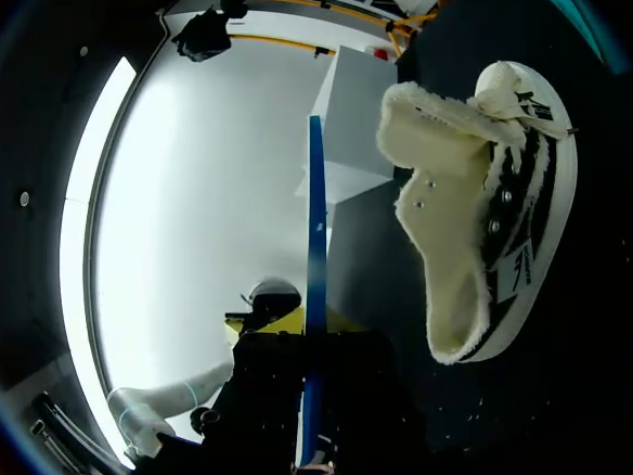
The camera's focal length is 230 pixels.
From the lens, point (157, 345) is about 1.38m away.
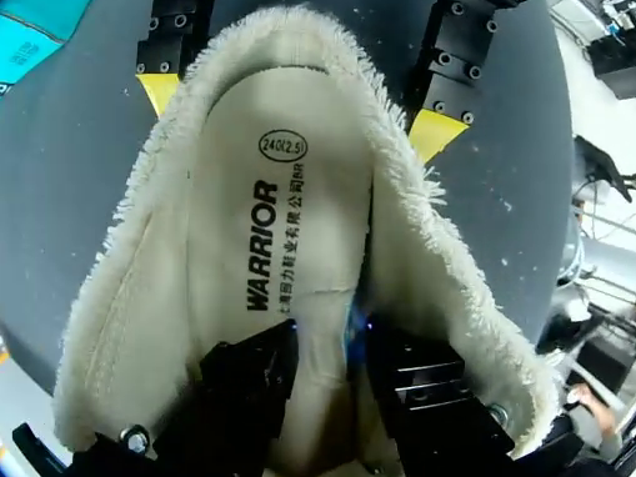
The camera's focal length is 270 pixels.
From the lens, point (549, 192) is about 0.12m away.
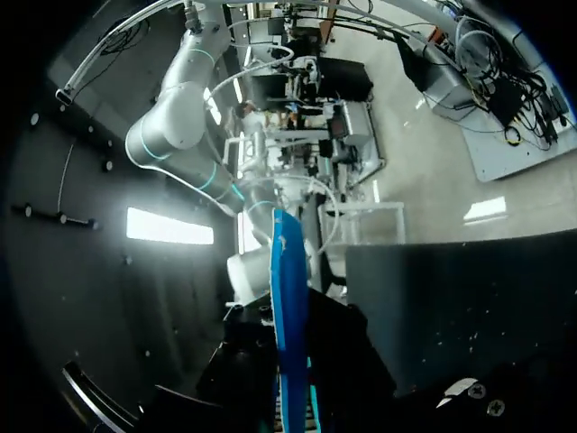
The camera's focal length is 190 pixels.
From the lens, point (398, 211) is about 1.37m away.
